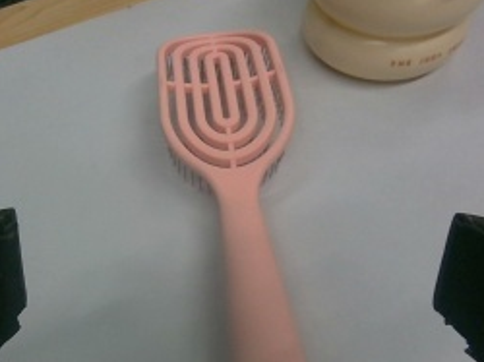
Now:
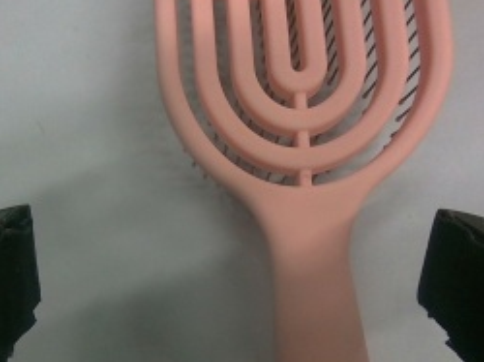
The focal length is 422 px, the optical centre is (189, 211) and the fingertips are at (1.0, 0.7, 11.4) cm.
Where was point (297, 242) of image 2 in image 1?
[230, 194]
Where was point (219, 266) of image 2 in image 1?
[195, 234]
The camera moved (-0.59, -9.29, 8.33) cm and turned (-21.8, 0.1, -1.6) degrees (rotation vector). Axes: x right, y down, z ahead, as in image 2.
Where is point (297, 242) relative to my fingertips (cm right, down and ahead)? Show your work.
Same point in image 1: (230, 194)
Lens distortion: small
With the camera's turn undone = (230, 194) rotated by (21.8, -0.1, 1.6) degrees = (236, 24)
Shift in y = 24 - 242 = -218 px
Pixels from centre = 24 - 211 = -187 px
Depth = (focal length × move down - pixels from centre × move ahead) / shift = (422 × (-9.29) - (-187) × 8.33) / (-218) = (-3920.38 - (-1557.71)) / (-218) = -2362.67 / (-218) = 10.8 cm
Right of the camera = (x - centre x) × depth / focal length = (297 - 189) × 10.8 / 422 = 2.8 cm
Down from the camera = (y - centre y) × depth / focal length = (242 - 211) × 10.8 / 422 = 0.8 cm
From the fingertips = (right, down, depth) - fingertips = (2.8, 0.8, 10.8) - (1.0, 0.7, 11.4) = (1.8, 0.1, -0.6) cm
Would closing now pinch that exact spot? yes
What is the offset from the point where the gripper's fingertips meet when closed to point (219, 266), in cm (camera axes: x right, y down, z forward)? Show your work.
Same point in image 1: (195, 234)
Lens distortion: small
With the camera's turn undone = (195, 234) rotated by (21.8, -0.1, 1.6) degrees = (196, 69)
Shift in y = 69 - 266 = -197 px
Pixels from centre = 69 - 211 = -142 px
Depth = (focal length × move down - pixels from centre × move ahead) / shift = (422 × (-9.29) - (-142) × 8.33) / (-197) = (-3920.38 - (-1182.86)) / (-197) = -2737.52 / (-197) = 13.9 cm
Right of the camera = (x - centre x) × depth / focal length = (219 - 189) × 13.9 / 422 = 1.0 cm
Down from the camera = (y - centre y) × depth / focal length = (266 - 211) × 13.9 / 422 = 1.8 cm
From the fingertips = (right, down, depth) - fingertips = (1.0, 1.8, 13.9) - (1.0, 0.7, 11.4) = (0.0, 1.1, 2.5) cm
Would closing now pinch that exact spot? no
